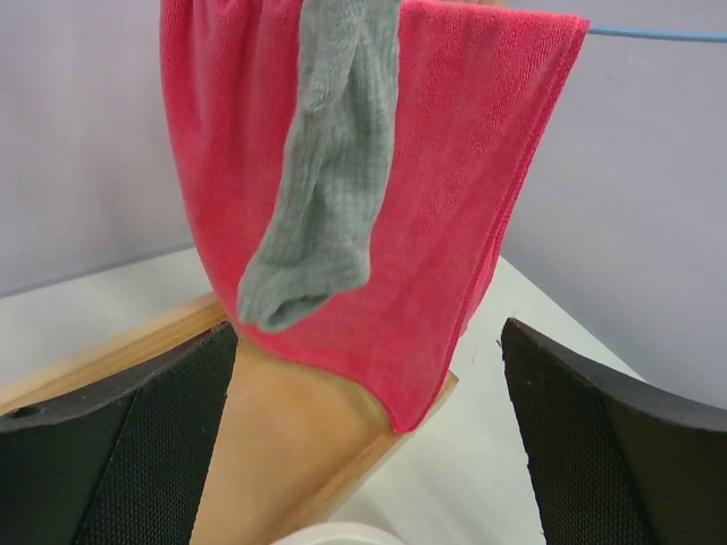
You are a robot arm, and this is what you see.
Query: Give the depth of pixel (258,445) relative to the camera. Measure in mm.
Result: That's 404 mm.
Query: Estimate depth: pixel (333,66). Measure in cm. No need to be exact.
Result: Roughly 12 cm.
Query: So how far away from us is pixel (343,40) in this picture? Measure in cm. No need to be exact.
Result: 12 cm or so.
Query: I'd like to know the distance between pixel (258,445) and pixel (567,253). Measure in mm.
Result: About 520 mm.
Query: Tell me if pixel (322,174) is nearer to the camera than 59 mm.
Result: no
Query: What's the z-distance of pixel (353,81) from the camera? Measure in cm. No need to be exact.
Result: About 13 cm.
